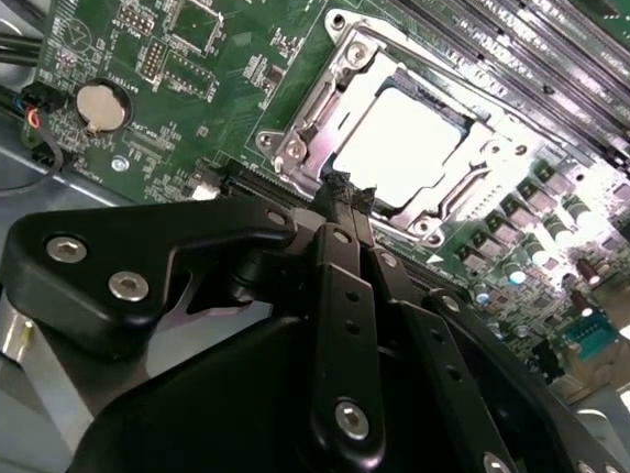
- Which is the closer of the two, the cpu cover at (323, 100) or point (43, 468)?
- Point (43, 468)
- Do you think point (51, 164) or point (166, 228) is closer to the camera?
- Point (166, 228)
- So which is further, point (245, 111) or point (495, 341)?
- Point (245, 111)
- How much distance separates the camera from point (571, 350) (inches)?
- Roughly 9.8 inches
